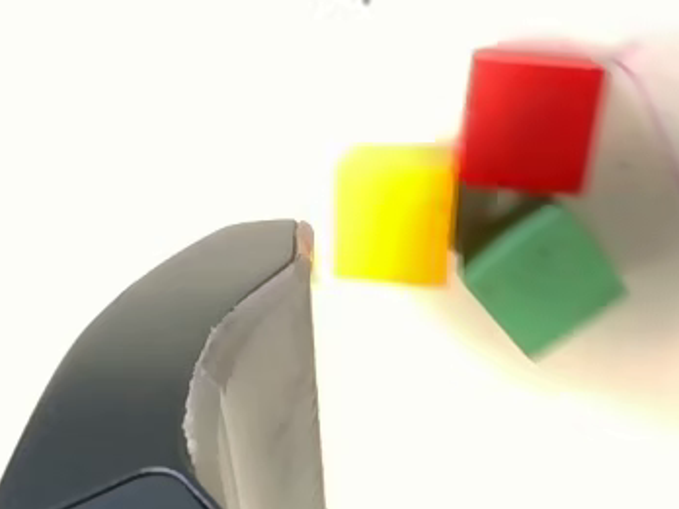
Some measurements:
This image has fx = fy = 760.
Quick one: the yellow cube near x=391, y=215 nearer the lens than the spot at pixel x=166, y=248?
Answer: yes
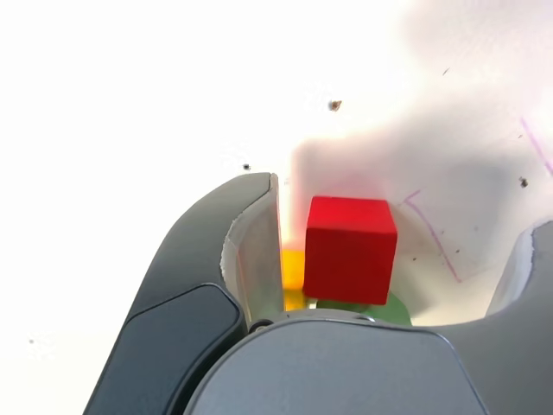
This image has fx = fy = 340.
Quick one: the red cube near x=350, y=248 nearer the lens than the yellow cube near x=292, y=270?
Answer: yes
